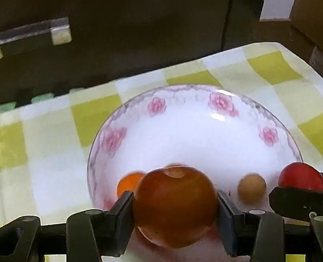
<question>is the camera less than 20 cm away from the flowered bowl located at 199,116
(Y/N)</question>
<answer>N.</answer>
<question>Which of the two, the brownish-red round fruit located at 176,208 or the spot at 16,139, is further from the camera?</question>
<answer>The spot at 16,139.</answer>
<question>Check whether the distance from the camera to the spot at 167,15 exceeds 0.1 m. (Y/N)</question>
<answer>Y.</answer>
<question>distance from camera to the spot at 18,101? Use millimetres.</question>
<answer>315 mm.</answer>
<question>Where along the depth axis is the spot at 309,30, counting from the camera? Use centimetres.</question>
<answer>79 cm.</answer>
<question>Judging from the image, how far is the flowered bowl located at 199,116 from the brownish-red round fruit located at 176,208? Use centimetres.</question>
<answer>18 cm.</answer>
